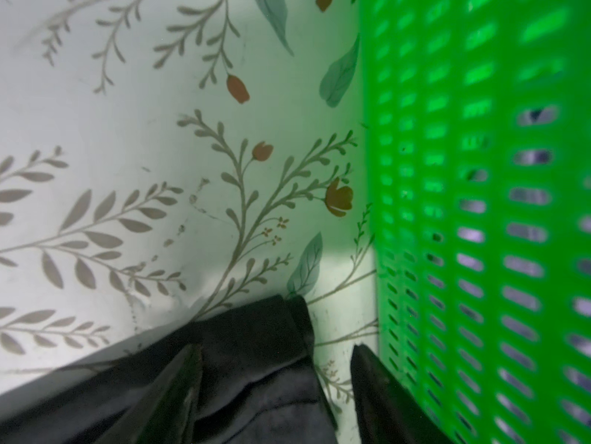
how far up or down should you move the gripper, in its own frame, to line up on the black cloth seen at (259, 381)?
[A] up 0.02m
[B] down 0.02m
[B]
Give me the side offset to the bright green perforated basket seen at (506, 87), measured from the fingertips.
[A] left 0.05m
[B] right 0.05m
[B]
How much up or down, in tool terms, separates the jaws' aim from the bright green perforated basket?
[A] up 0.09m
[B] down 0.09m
[A]
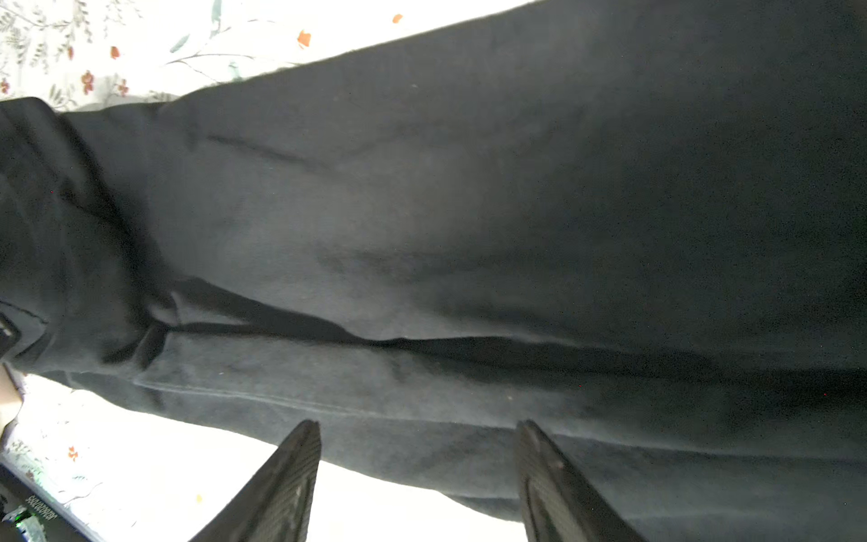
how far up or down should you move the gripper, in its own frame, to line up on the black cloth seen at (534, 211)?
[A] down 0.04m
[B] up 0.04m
[B]
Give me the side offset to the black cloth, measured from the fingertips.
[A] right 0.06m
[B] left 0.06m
[A]
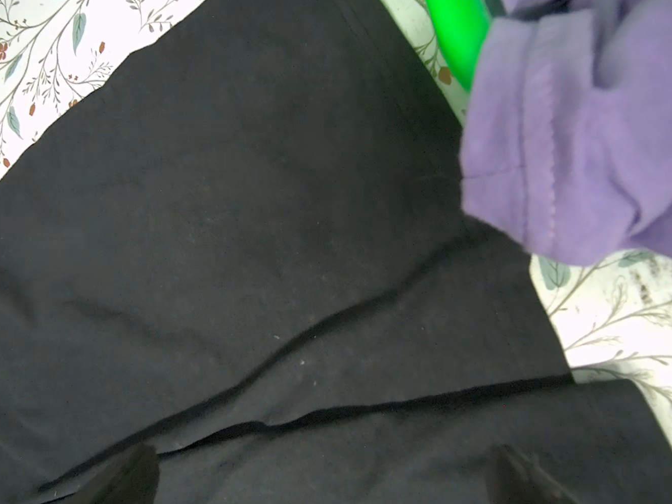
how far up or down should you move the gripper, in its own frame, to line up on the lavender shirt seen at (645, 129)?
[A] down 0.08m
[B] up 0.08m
[B]
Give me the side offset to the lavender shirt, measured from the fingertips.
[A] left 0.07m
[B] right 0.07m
[B]
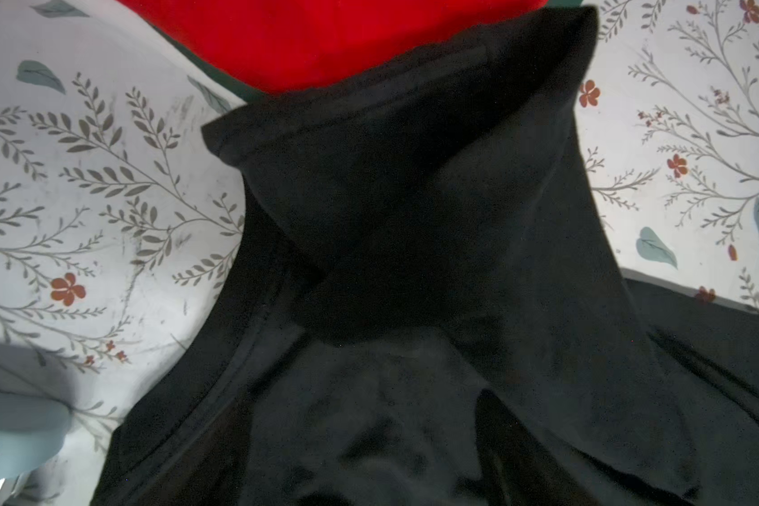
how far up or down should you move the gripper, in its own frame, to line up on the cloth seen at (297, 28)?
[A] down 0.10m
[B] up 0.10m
[B]
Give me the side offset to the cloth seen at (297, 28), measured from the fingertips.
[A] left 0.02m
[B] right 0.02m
[A]
